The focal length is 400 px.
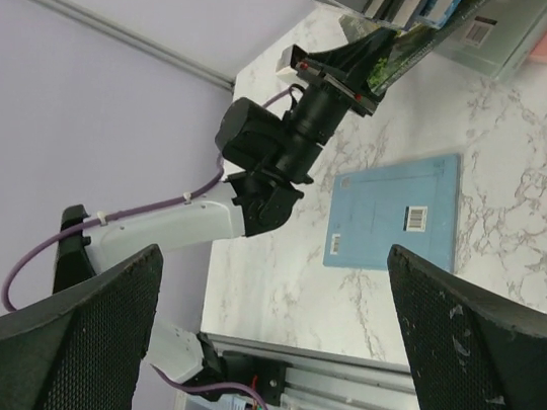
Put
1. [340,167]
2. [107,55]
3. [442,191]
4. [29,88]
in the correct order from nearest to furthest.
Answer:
[442,191] → [340,167] → [29,88] → [107,55]

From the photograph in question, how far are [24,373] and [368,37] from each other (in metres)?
0.45

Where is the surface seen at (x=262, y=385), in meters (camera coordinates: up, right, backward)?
(-0.305, -0.018, -0.672)

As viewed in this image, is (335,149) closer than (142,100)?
Yes

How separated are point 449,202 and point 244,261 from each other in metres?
0.48

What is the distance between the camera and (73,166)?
908 millimetres

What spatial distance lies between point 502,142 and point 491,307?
434 millimetres

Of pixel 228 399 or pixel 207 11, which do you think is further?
pixel 207 11

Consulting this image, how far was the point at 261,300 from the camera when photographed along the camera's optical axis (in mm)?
763

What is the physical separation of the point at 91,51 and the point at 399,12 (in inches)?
35.71

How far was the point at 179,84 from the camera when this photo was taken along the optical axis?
3.639ft

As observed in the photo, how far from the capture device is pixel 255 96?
3.276ft

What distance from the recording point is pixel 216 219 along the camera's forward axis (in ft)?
1.54

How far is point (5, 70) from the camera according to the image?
85.9 cm

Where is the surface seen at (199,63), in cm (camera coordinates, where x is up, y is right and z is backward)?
(40.4, -21.2, -112.0)

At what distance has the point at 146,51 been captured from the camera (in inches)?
41.58

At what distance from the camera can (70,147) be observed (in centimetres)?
91.0

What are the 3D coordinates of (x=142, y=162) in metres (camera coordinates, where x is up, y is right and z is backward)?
(0.108, -0.333, -1.005)

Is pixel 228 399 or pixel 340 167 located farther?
pixel 228 399

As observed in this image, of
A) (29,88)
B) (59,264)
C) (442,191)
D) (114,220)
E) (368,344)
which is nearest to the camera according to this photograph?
(59,264)

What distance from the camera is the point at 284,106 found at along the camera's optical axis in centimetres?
87.3

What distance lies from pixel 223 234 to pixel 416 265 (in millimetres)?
378

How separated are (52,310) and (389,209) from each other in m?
0.51
